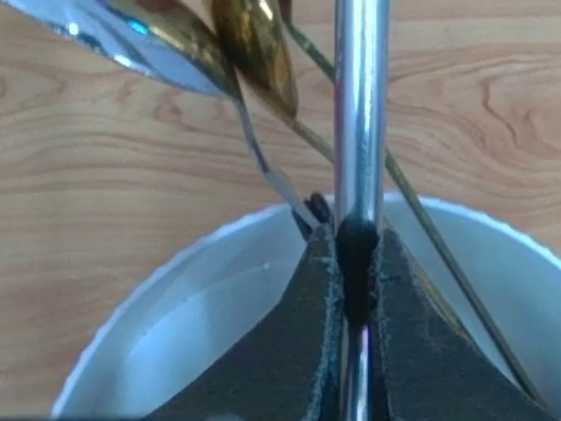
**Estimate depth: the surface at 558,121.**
About 34 centimeters

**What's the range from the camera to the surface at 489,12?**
About 34 centimeters

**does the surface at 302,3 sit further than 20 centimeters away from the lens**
Yep

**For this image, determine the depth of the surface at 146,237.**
About 31 centimeters

